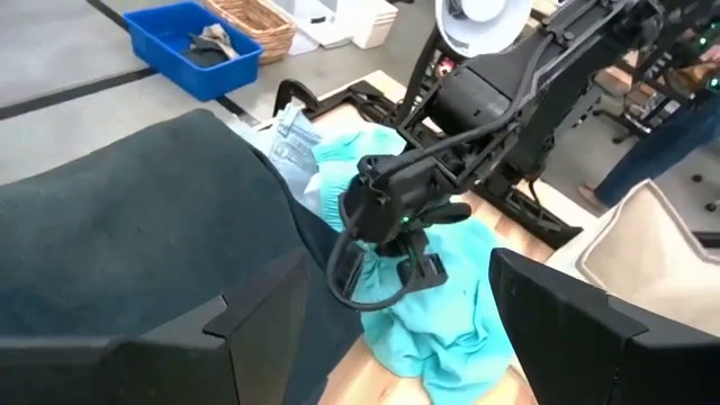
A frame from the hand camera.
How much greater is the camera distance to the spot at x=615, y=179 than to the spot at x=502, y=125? roughly 1.95m
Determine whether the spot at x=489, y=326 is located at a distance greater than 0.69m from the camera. no
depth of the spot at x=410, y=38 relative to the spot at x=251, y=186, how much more roughly 2.95m
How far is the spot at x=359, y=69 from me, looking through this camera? roughly 2.67m
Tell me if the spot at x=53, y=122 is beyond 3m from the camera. no
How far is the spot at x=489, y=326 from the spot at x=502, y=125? roughly 0.33m
